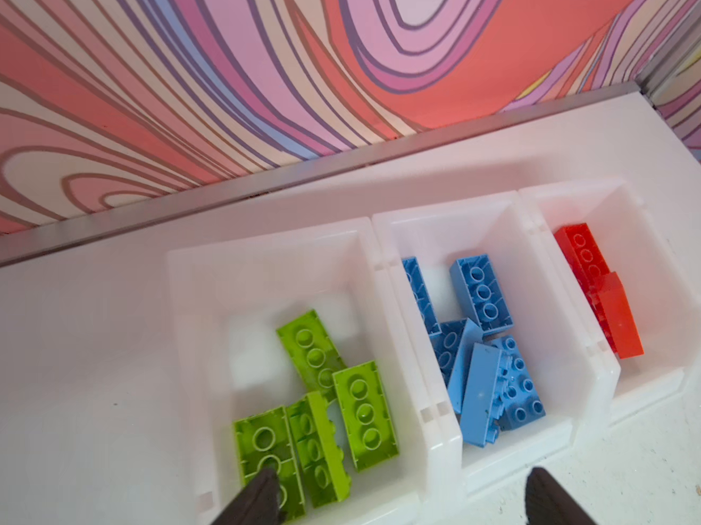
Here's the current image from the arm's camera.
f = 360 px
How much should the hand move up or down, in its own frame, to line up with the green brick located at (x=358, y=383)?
In the gripper's frame, the vertical correction needed to align with the green brick located at (x=358, y=383) is 8.2 cm down.
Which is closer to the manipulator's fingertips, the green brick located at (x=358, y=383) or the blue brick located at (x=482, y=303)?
In the comparison of the green brick located at (x=358, y=383) and the blue brick located at (x=482, y=303), the gripper's nearest is the green brick.
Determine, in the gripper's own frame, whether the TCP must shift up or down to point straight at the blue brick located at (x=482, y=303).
To aim directly at the blue brick located at (x=482, y=303), the end effector must shift, in its own frame, down.
